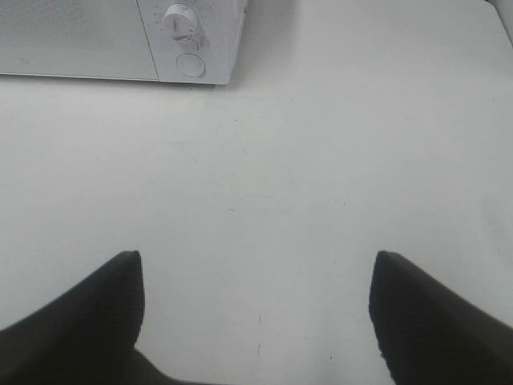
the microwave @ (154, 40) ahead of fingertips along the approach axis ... 401 mm
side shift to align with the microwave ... 112 mm to the left
